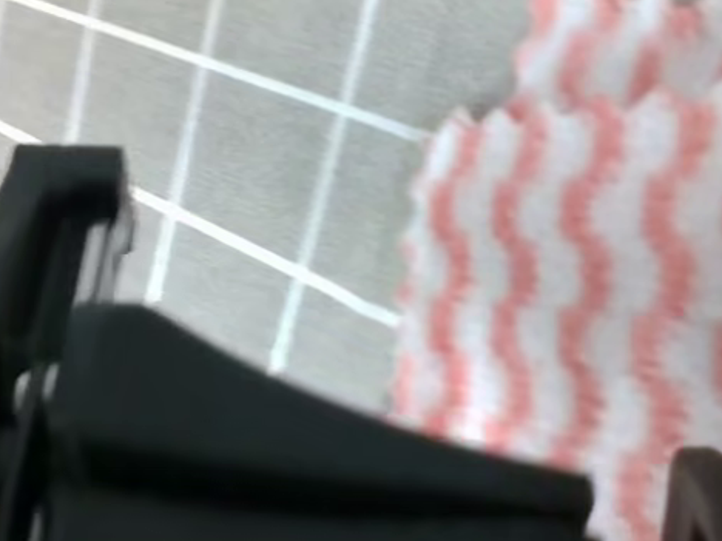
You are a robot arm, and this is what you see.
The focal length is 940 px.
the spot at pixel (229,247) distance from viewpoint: 234 mm
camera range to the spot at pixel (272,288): 224 mm
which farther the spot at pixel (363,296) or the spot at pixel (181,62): the spot at pixel (181,62)
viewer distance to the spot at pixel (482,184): 185 mm
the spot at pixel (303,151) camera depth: 217 mm
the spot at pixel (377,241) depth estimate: 204 mm
